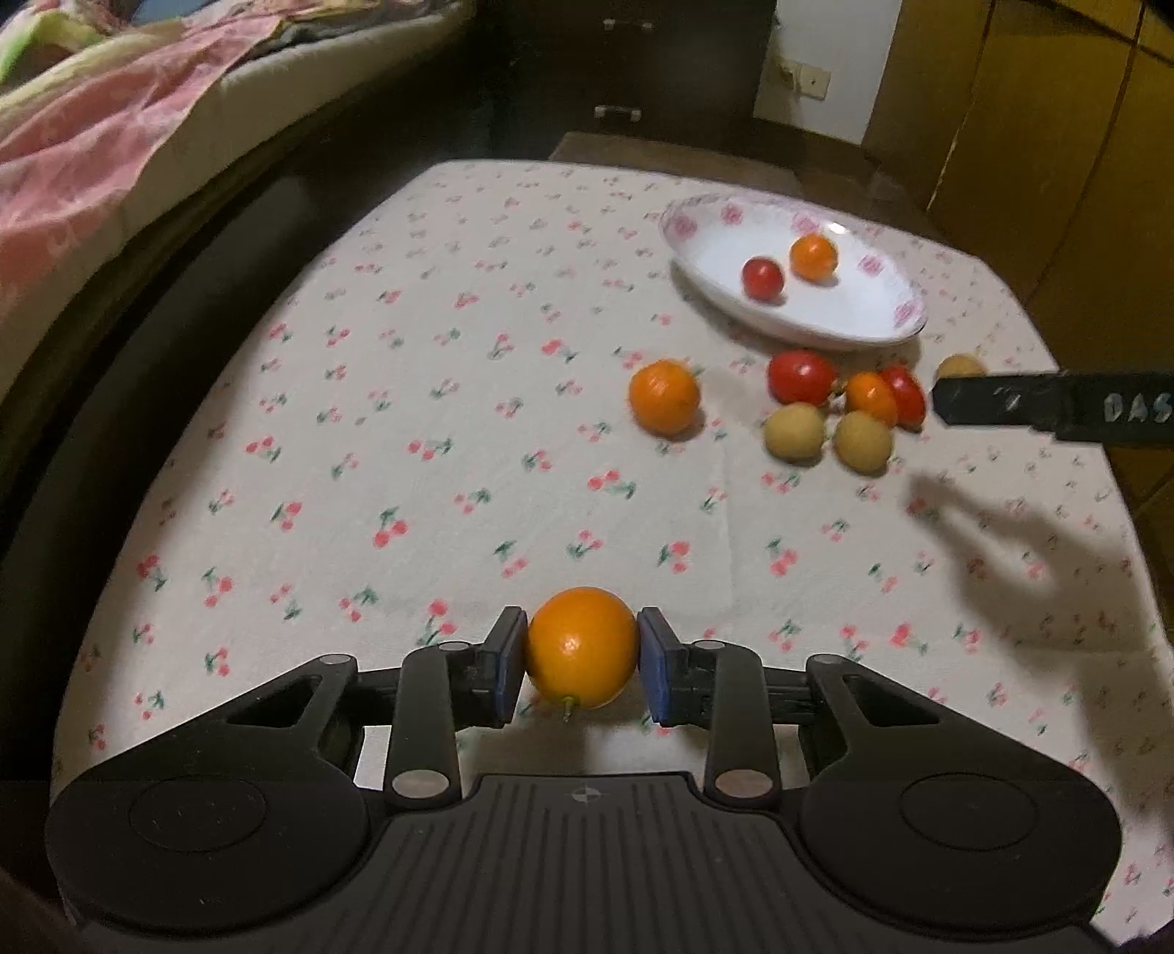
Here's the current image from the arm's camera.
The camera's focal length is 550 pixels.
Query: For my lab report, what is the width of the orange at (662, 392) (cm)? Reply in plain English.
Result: The orange at (662, 392) is roughly 3.3 centimetres across.
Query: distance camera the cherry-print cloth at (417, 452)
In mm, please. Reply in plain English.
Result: In this image, the depth of the cherry-print cloth at (417, 452) is roughly 237 millimetres.
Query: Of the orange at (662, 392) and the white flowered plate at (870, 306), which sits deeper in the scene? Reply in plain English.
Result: Comparing the white flowered plate at (870, 306) and the orange at (662, 392), the more distant object is the white flowered plate.
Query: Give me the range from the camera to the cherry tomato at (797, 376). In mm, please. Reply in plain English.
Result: From the lens, the cherry tomato at (797, 376) is about 261 millimetres away.
